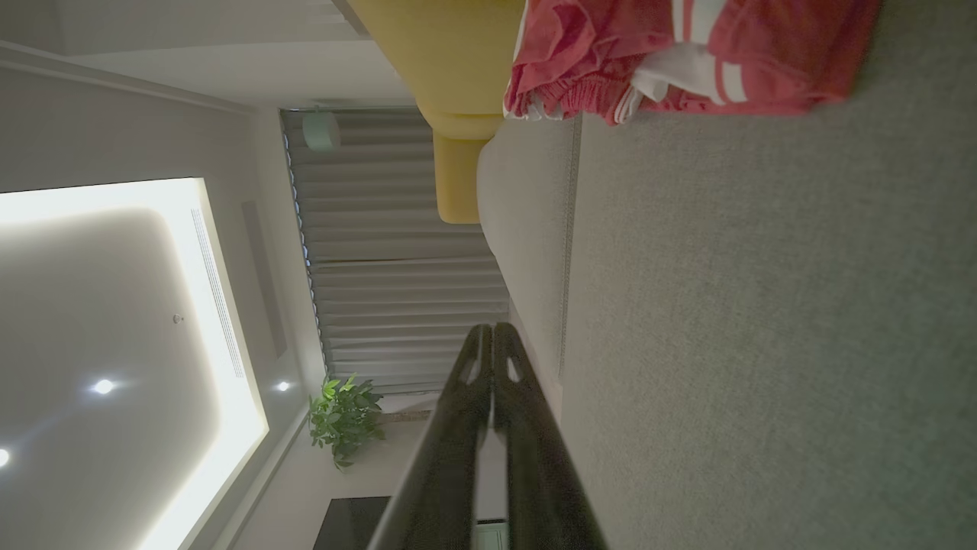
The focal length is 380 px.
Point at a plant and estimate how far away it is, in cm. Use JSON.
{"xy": [343, 417], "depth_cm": 335.4}
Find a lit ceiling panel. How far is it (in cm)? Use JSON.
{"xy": [98, 306], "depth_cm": 192.8}
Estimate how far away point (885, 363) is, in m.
0.099
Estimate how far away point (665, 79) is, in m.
0.154
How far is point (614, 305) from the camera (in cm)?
26.6
